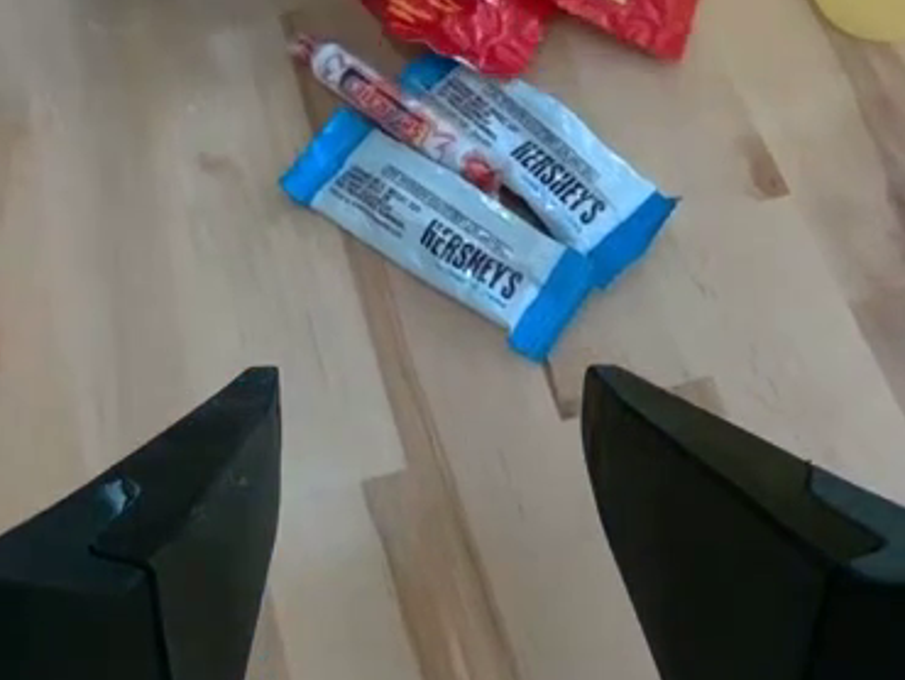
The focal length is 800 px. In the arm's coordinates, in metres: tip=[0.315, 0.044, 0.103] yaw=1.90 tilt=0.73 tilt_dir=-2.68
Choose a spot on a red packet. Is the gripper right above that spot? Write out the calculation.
Red packet: pixel (461, 8)
Where the gripper would land: (469, 491)
Gap right in the image ≈ 0.005 m
Gap up in the image ≈ 0.141 m
Image right, in the arm's axes = (cos(yaw), sin(yaw)) = (cos(1.90), sin(1.90)) = (-0.323, 0.946)
Image up, in the arm's axes = (-sin(yaw), cos(yaw)) = (-0.946, -0.323)
Move = gap right × image right + gap up × image up = 0.005 × (-0.323, 0.946) + 0.141 × (-0.946, -0.323) = (-0.135, -0.041) m
Target = tip + move = (0.315, 0.044) + (-0.135, -0.041) = (0.180, 0.003) m
Distance to move = √((-0.135)² + (-0.041)²) = 0.141 m
Lined up (within 0.02 m)? 0.141 ≥ 0.02, so no
